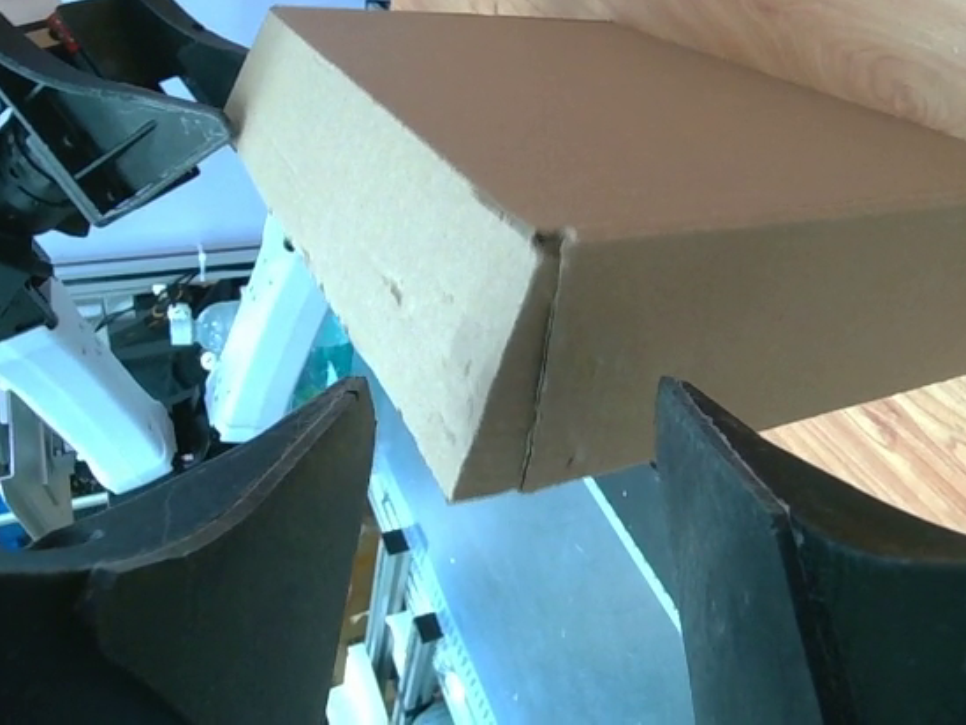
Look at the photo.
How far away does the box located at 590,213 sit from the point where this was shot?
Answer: The distance between the lens and the box located at 590,213 is 15.5 centimeters.
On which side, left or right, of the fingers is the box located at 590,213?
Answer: The lateral correction needed for the box located at 590,213 is to the right.
